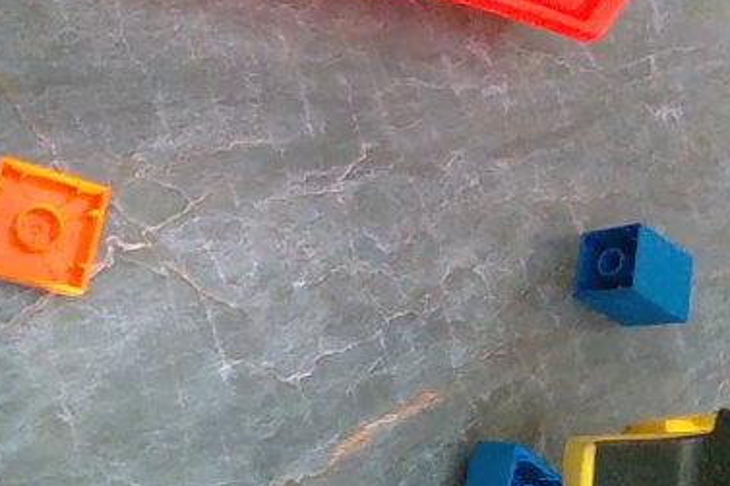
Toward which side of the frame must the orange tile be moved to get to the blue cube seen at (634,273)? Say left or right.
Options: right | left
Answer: right
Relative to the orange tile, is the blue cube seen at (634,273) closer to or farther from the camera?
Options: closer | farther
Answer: farther
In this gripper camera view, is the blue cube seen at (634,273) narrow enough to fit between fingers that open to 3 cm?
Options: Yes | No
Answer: No
